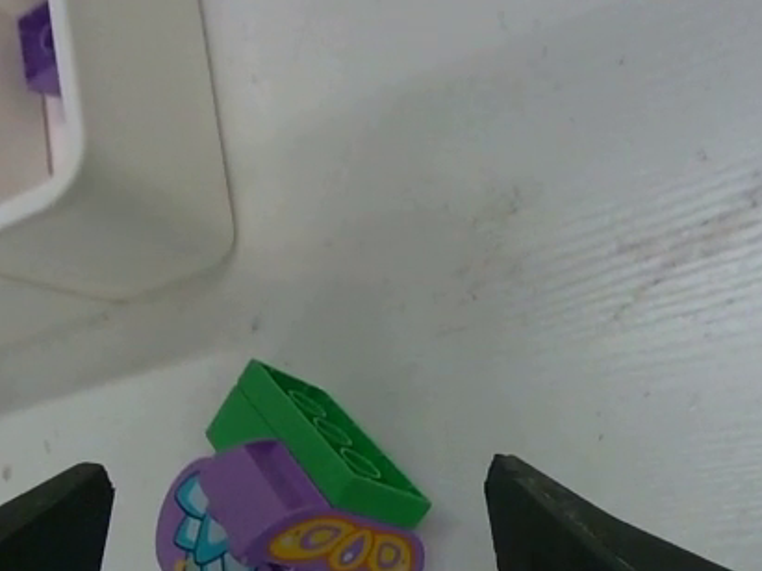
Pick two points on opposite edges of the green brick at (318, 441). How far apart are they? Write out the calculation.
True size ~ 6.8 cm
Edges: (236, 390), (428, 511)
Size in pixels = sqrt((428 - 236)**2 + (511 - 390)**2) = 227 px
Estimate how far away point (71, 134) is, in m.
0.173
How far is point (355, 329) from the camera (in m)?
0.241
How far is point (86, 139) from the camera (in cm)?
17.2
